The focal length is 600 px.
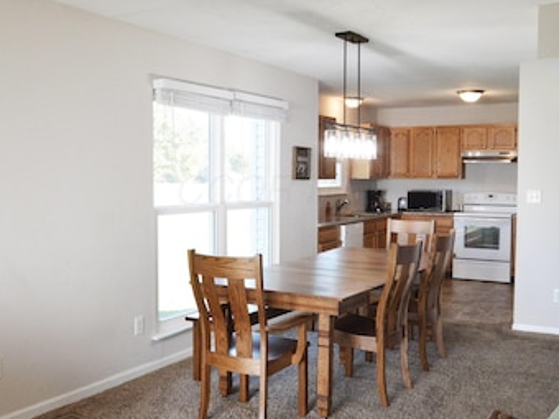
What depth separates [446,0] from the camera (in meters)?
3.26

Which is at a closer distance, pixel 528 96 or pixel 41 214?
pixel 41 214

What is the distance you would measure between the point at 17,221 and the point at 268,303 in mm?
1446

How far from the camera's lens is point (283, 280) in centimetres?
365

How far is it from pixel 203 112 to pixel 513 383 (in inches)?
115

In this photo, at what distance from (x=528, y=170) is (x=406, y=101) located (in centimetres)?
301

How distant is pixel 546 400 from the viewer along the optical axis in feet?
11.8

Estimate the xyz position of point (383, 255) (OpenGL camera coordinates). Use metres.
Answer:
(0.83, -0.36, -4.75)

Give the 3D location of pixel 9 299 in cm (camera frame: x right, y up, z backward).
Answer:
(-145, -48, -324)

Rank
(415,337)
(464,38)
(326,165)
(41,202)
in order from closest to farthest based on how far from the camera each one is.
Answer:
1. (41,202)
2. (464,38)
3. (415,337)
4. (326,165)

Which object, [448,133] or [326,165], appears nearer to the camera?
[326,165]

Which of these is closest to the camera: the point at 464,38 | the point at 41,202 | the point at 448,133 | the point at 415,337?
the point at 41,202

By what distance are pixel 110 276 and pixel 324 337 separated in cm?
148

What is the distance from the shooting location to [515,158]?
777 centimetres

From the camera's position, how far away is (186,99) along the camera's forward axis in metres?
4.34

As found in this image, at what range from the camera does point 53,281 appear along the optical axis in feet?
11.4

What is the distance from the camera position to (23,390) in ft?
11.0

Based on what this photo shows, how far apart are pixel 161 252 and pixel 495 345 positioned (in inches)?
106

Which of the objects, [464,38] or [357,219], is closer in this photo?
[464,38]

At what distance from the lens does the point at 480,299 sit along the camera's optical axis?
649 cm

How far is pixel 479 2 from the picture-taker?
329cm

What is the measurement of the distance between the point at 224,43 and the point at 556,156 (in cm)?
286

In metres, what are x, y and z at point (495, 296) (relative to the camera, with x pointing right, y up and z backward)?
(2.41, -0.97, -6.67)
